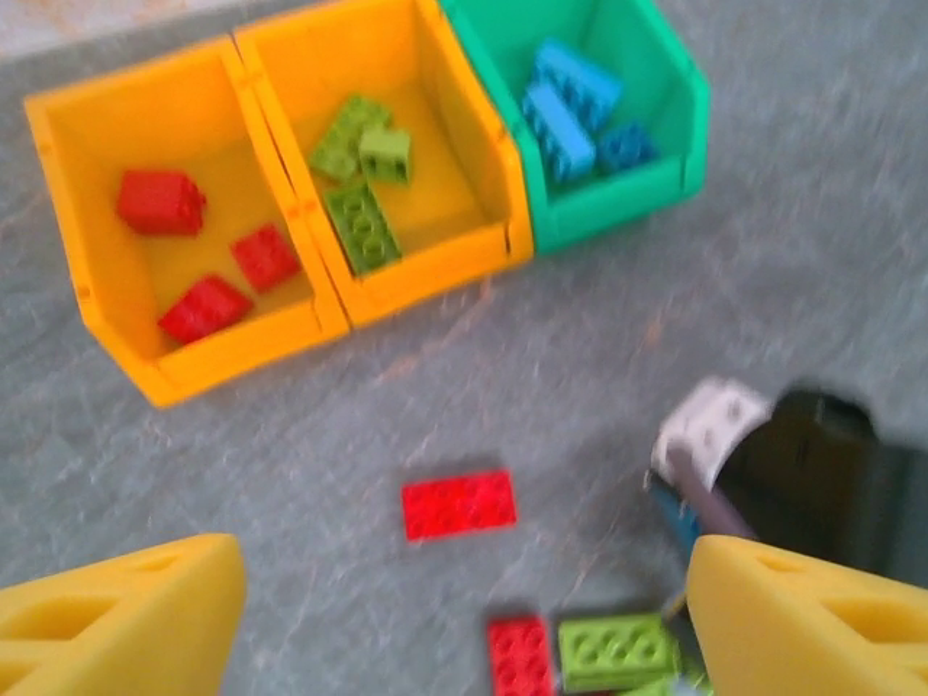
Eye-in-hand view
Compute the lateral displacement of the end orange bin at <87, 160> from the center of the fingertips. (in cm) Round it. Reply in plain English. It comes to 23 cm to the left.
Compute the lateral displacement of the green bin at <616, 209> from the center of the fingertips. (in cm) Round it. Reply in plain English. It comes to 9 cm to the right.
How far does the TCP still need to travel forward to reach the level of the end orange bin at <87, 160>? (in cm) Round it. Reply in plain English. That'd be 28 cm.
As viewed from the wrist camera, by how much is the end orange bin at <87, 160> above or below the gripper's line? (in cm) Round it. Reply in plain English. You need 3 cm up.
How far in front of the end effector tip, along its axis, is the green bin at <616, 209>? (in cm) Round it. Reply in plain English. I'd say 29 cm.
